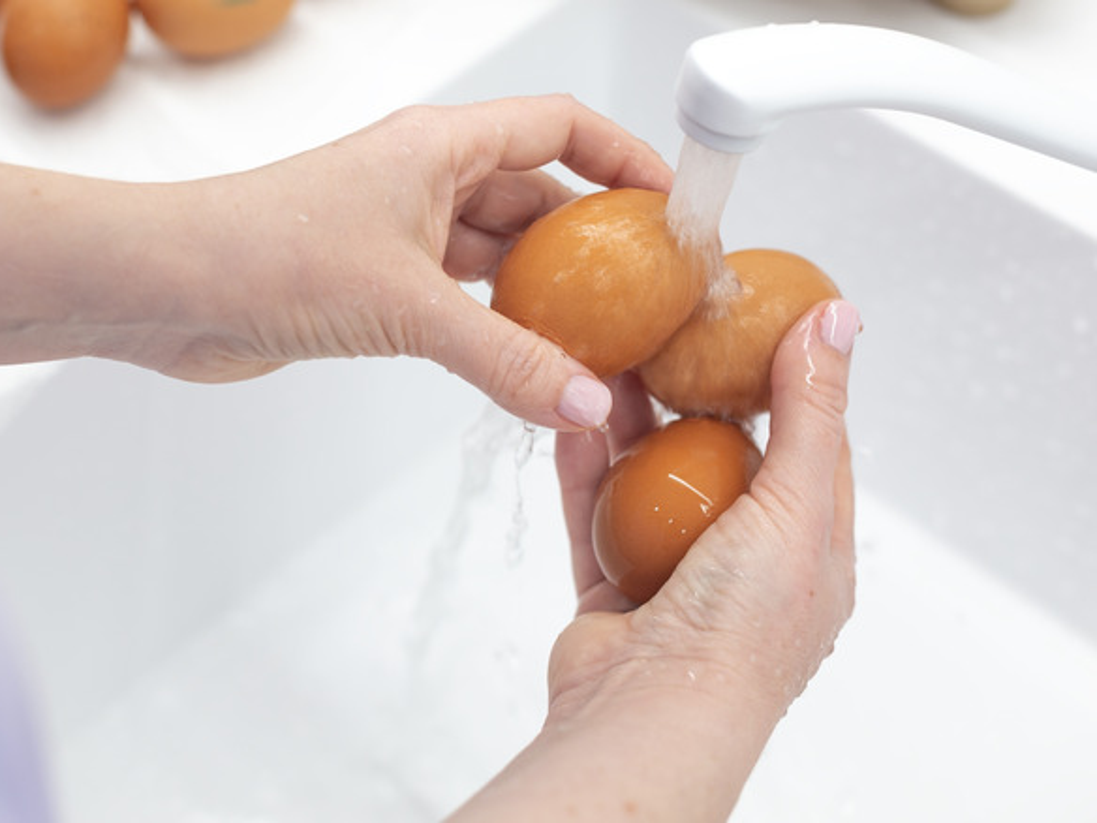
Can you estimate how wide the brown egg at 602,279 actually is?
around 0.048 m

What's the distance from my viewpoint to the brown egg at 602,279?
around 0.544 m

